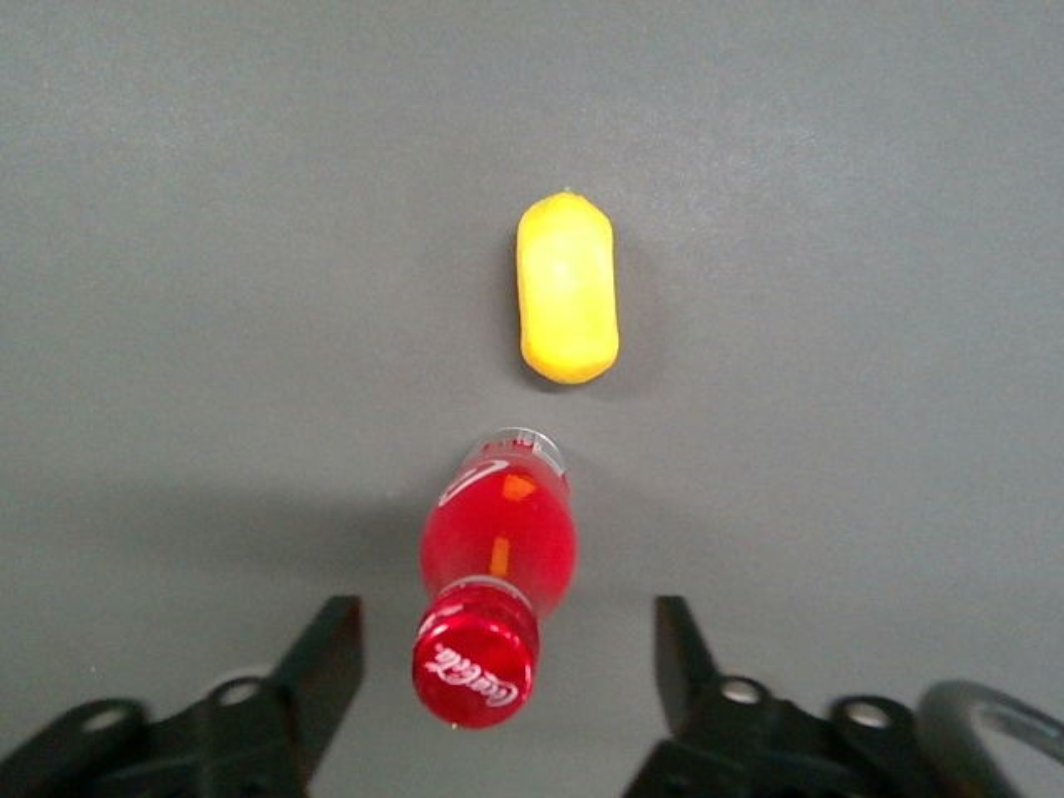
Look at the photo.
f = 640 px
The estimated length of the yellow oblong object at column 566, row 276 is 3 in.
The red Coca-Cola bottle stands 7 in high.
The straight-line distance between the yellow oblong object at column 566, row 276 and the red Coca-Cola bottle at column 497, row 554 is 5 in.
